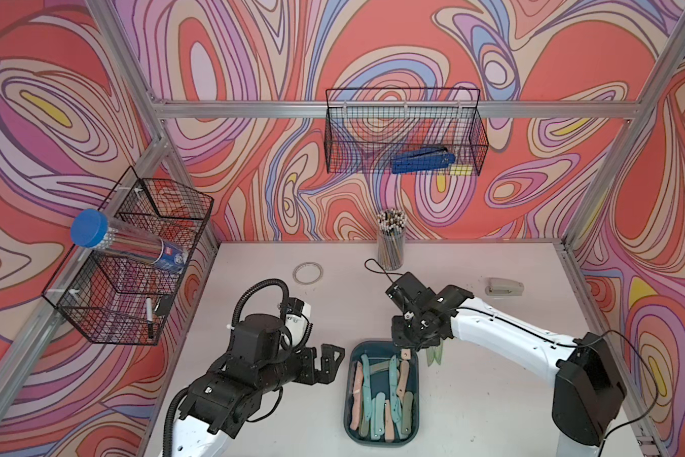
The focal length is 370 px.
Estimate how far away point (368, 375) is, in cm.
91.2
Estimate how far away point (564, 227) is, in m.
1.239
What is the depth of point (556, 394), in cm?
48.6
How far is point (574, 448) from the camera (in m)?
0.556
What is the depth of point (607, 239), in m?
1.075
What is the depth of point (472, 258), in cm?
118.7
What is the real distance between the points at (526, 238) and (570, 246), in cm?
14.8
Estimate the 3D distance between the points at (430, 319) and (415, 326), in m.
0.104
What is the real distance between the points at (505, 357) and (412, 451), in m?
0.388
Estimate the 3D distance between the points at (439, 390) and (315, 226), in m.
0.648
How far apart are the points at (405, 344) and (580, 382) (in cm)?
36.7
